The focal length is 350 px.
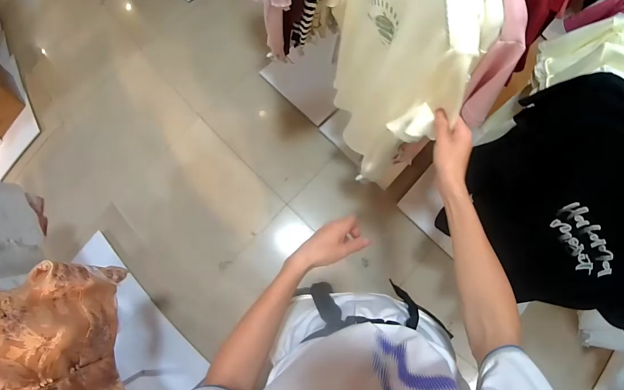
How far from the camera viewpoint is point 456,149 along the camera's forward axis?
0.469m

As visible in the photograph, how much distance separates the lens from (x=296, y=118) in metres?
1.624

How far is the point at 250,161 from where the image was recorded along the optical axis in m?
1.606

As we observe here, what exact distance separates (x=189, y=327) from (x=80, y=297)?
89.5 cm

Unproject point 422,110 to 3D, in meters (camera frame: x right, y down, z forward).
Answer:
(0.172, -0.132, 0.515)

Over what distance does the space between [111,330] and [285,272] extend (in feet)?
1.873

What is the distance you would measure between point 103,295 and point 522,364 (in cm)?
82.0

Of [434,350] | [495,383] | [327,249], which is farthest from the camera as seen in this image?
[327,249]

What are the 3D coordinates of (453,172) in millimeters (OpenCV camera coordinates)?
(200, -30, 463)

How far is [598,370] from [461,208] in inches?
87.04

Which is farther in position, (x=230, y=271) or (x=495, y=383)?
(x=230, y=271)

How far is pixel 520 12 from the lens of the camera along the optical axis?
38.1 cm

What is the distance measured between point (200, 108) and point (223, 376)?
1.435 meters

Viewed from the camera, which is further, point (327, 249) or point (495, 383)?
point (327, 249)

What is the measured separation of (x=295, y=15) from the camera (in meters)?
0.699

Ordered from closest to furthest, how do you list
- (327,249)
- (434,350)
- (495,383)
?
(495,383), (434,350), (327,249)

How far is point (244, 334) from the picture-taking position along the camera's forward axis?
446mm

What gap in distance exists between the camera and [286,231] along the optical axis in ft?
4.851

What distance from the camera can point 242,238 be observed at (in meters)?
1.501

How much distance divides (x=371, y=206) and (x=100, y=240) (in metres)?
1.301

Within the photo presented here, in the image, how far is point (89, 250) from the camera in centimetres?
141.8

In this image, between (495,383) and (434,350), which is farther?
(434,350)

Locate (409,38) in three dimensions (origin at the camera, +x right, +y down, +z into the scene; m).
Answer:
(0.152, -0.248, 0.497)
